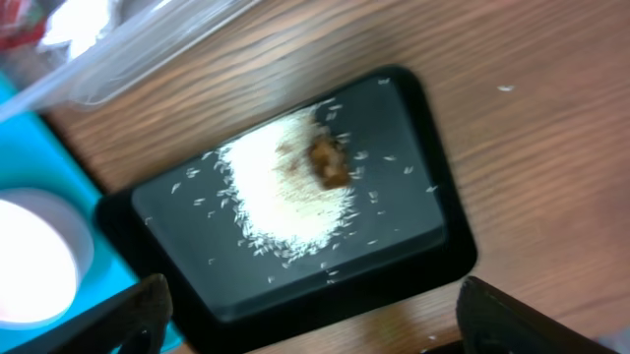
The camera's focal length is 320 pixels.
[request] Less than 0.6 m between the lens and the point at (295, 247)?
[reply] Yes
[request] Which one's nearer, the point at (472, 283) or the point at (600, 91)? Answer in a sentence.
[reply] I'd say the point at (472, 283).
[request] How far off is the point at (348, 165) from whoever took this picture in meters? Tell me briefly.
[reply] 0.271 m.
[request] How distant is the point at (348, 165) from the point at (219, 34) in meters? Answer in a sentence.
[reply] That's roughly 0.144 m.
